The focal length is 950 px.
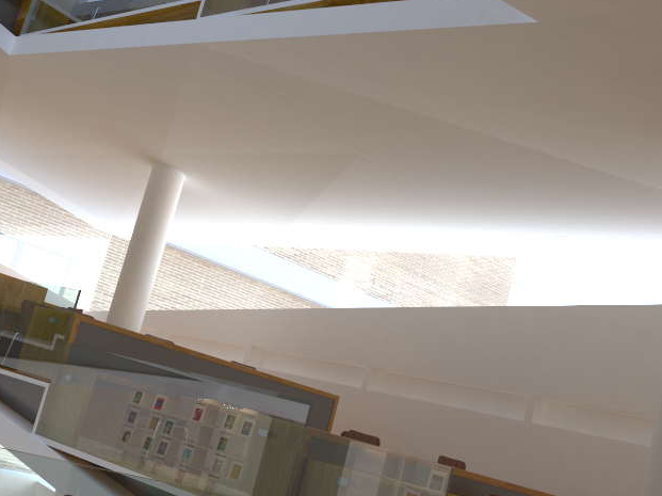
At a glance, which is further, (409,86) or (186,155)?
(186,155)

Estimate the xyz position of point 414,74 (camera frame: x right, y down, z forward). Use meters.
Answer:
(0.60, -1.25, 6.85)

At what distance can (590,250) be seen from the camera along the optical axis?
932 centimetres

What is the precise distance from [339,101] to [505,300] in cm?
311

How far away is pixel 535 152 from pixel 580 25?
2402 millimetres

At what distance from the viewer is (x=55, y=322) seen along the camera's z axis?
25.7ft

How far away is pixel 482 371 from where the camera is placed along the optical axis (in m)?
9.60

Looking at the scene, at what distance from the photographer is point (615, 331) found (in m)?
8.71

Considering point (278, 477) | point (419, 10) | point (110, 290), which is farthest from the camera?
point (110, 290)

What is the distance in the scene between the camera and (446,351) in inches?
394

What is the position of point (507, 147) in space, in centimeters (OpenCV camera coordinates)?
(144, -82, 779)

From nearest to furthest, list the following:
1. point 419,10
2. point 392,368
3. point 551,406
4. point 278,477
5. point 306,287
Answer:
point 278,477
point 419,10
point 551,406
point 392,368
point 306,287

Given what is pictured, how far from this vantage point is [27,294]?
27.1 ft

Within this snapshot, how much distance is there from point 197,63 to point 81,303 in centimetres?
860

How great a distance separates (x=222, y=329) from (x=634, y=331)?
236 inches

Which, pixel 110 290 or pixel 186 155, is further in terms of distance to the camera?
pixel 110 290

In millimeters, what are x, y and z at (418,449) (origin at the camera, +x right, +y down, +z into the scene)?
(904, 2090, 9842)

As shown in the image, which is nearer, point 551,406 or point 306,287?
point 551,406

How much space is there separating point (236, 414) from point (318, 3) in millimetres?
3034

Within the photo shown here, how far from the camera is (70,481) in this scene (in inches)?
144

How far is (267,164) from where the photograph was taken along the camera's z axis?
1025 cm

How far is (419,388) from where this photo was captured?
10381 millimetres

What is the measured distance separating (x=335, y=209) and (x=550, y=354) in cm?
311
